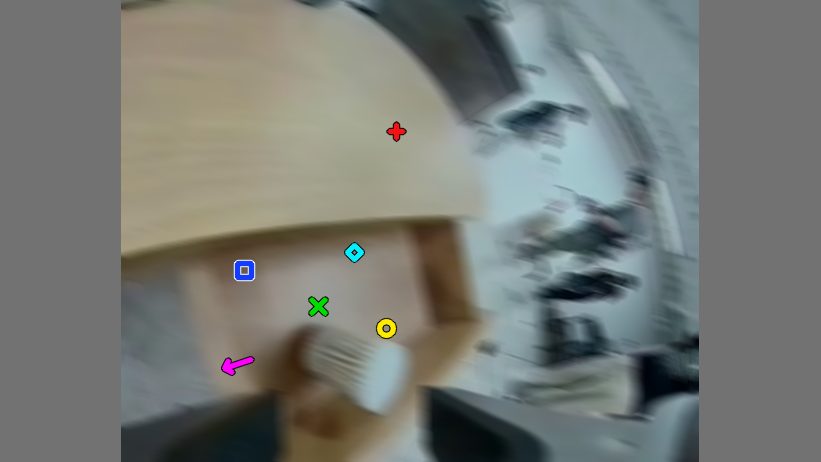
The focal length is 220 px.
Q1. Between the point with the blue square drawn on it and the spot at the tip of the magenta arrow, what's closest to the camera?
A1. spot at the tip of the magenta arrow

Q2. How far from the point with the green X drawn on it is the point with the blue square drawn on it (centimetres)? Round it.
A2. 8

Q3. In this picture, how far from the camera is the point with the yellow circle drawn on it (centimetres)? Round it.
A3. 25

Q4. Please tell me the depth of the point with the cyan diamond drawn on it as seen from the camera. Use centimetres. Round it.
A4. 25

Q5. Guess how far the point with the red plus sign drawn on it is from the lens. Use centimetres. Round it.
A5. 20

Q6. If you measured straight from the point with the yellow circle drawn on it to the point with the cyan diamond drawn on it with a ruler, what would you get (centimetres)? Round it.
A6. 10

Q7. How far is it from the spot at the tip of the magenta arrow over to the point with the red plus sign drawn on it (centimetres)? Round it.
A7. 23

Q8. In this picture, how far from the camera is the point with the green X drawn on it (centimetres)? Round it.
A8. 19

